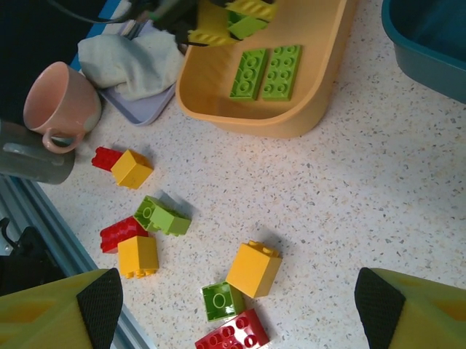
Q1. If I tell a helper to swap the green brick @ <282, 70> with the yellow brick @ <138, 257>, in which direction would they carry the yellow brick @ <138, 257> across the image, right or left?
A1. right

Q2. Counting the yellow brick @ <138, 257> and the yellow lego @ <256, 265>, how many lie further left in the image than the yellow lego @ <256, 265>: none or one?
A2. one

